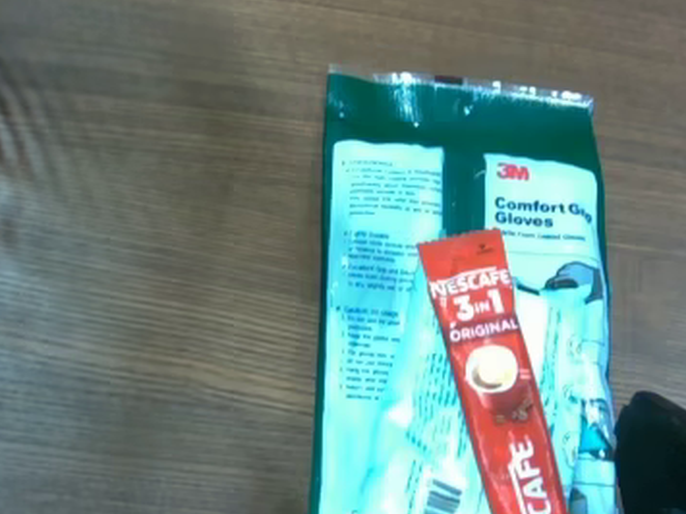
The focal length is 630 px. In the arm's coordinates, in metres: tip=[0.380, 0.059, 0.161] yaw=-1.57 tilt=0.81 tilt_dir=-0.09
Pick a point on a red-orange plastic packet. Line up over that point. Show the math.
Red-orange plastic packet: at (464, 257)
Where the gripper would land: (252, 435)
Offset right in the picture ~ 0.076 m
Offset up in the picture ~ 0.064 m
Picture right, in the arm's axes = (cos(yaw), sin(yaw)) = (cos(-1.57), sin(-1.57)) = (0.001, -1.000)
Picture up, in the arm's axes = (-sin(yaw), cos(yaw)) = (1.000, 0.001)
Move = offset right * picture right + offset up * picture up = 0.076 * (0.001, -1.000) + 0.064 * (1.000, 0.001) = (0.064, -0.076) m
Goal = tip + move = (0.380, 0.059) + (0.064, -0.076) = (0.444, -0.017) m
Length of the move = sqrt(0.064**2 + (-0.076)**2) = 0.099 m
Lined up before moving (within 0.02 m)? 0.099 >= 0.02, so no
